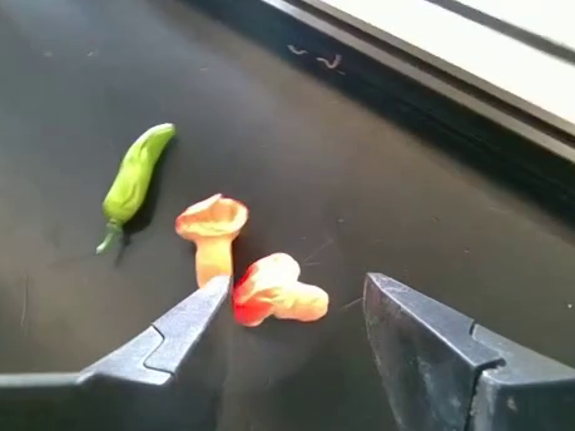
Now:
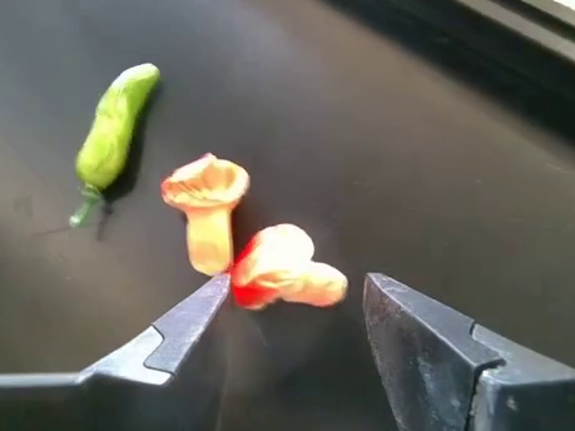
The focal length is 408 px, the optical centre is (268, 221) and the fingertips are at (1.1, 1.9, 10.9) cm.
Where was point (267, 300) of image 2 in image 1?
[262, 316]
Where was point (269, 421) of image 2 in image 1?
[264, 424]
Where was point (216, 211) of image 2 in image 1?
[220, 240]
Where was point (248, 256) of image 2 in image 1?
[246, 280]
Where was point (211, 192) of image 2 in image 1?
[217, 223]
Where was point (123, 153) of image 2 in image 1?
[143, 194]
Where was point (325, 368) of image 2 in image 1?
[312, 376]
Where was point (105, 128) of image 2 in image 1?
[130, 173]
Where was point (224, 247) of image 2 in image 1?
[226, 270]
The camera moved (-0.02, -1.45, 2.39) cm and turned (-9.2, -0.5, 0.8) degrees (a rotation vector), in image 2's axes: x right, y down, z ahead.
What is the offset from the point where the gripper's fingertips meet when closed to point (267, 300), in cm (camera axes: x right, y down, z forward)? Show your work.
In image 1: (262, 316)
Lens distortion: small
Corrected for the turn = (262, 316) rotated by (9.2, 0.5, -0.8) degrees = (267, 249)
Disparity in y = 249 − 300 = -51 px
Pixels from centre = 249 − 221 = 28 px
Depth = (focal length × move down − pixels from centre × move ahead) ÷ disparity = (408 × (-1.45) − 28 × 2.39) ÷ (-51) = (-591.6 − 66.92) ÷ (-51) = -658.52 ÷ (-51) = 12.9 cm
Right of the camera = (x − centre x) × depth ÷ focal length = (267 − 268) × 12.9 ÷ 408 = 0.0 cm
Down from the camera = (y − centre y) × depth ÷ focal length = (300 − 221) × 12.9 ÷ 408 = 2.5 cm
Offset = (right, down, depth) − fingertips = (0.0, 2.5, 12.9) − (1.1, 1.9, 10.9) = (-1.1, 0.6, 2.0) cm
Would closing now pinch that exact spot? no
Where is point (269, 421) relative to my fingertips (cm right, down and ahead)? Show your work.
In image 1: (264, 424)
Lens distortion: small
Corrected for the turn = (264, 424) rotated by (9.2, 0.5, -0.8) degrees = (270, 348)
Disparity in y = 348 − 421 = -73 px
Pixels from centre = 348 − 221 = 127 px
Depth = (focal length × move down − pixels from centre × move ahead) ÷ disparity = (408 × (-1.45) − 127 × 2.39) ÷ (-73) = (-591.6 − 303.53) ÷ (-73) = -895.13 ÷ (-73) = 12.3 cm
Right of the camera = (x − centre x) × depth ÷ focal length = (269 − 268) × 12.3 ÷ 408 = 0.0 cm
Down from the camera = (y − centre y) × depth ÷ focal length = (421 − 221) × 12.3 ÷ 408 = 6.0 cm
Offset = (right, down, depth) − fingertips = (0.0, 6.0, 12.3) − (1.1, 1.9, 10.9) = (-1.1, 4.1, 1.4) cm
Would closing now pinch that exact spot? no
